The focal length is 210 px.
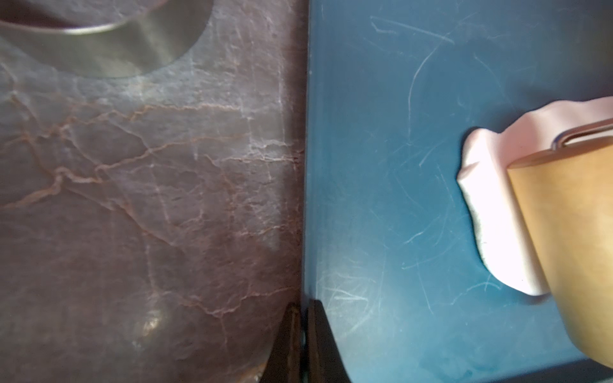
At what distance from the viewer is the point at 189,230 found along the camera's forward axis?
89 mm

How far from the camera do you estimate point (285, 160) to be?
9.8 centimetres

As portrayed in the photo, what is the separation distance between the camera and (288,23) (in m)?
0.099

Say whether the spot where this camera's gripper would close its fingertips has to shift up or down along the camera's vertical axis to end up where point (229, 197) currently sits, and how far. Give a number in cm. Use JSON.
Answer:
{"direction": "up", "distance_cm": 4.7}

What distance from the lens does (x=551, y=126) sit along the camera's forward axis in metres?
0.127

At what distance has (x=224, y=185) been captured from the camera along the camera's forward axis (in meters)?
0.092

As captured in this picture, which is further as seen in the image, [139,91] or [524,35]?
[524,35]

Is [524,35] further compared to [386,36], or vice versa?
[524,35]

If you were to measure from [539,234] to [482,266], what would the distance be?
30 mm

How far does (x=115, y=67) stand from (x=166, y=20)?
0.084 ft

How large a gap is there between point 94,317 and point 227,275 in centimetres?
4.8

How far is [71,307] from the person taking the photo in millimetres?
78

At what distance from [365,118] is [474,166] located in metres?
0.065

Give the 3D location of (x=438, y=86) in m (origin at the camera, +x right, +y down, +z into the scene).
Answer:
(0.071, -0.052, 0.114)

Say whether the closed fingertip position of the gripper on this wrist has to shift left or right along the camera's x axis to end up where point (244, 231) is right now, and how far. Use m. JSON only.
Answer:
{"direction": "left", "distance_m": 0.026}

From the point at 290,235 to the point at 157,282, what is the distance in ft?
0.182

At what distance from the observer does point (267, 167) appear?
0.316ft

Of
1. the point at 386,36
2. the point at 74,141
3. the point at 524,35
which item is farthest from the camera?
the point at 524,35

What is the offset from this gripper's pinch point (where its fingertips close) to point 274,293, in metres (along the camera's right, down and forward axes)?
(-0.014, -0.007, 0.001)

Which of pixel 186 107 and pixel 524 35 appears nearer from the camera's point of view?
pixel 186 107

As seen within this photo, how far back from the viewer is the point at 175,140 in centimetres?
8.8

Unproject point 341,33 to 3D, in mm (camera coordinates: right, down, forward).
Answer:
(17, -69, 102)

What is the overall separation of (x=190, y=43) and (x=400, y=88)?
3.86 inches

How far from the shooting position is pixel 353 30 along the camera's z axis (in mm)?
103

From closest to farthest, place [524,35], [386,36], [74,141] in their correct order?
[74,141] < [386,36] < [524,35]

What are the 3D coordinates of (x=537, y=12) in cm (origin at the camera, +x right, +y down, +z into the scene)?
(14.5, -10.3, 13.3)

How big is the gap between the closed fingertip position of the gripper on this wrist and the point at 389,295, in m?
0.043
